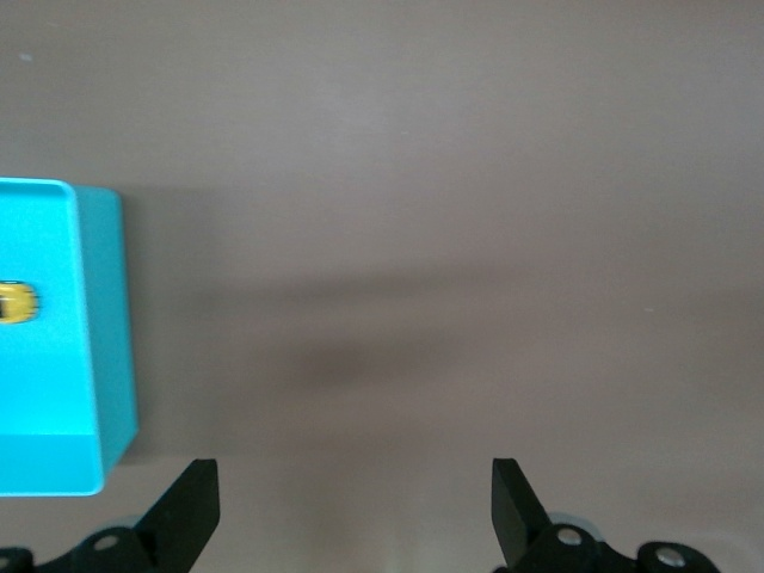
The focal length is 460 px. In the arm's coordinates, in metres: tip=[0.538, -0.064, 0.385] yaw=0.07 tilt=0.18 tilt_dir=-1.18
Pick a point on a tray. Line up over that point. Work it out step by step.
Tray: pixel (103, 333)
Spot straight below the gripper: (356, 259)
Offset right in the image ≈ -0.262 m
Offset up in the image ≈ -0.055 m
Image right, in the arm's axes = (cos(yaw), sin(yaw)) = (cos(0.07), sin(0.07)) = (0.998, 0.070)
Image up, in the arm's axes = (-sin(yaw), cos(yaw)) = (-0.070, 0.998)
Move = offset right × image right + offset up × image up = -0.262 × (0.998, 0.070) + (-0.055) × (-0.070, 0.998) = (-0.258, -0.073) m
New position = tip + move = (0.538, -0.064) + (-0.258, -0.073) = (0.280, -0.137) m
Length of the move = √((-0.258)² + (-0.073)²) = 0.268 m
Lined up already (within 0.02 m)? 0.268 ≥ 0.02, so no
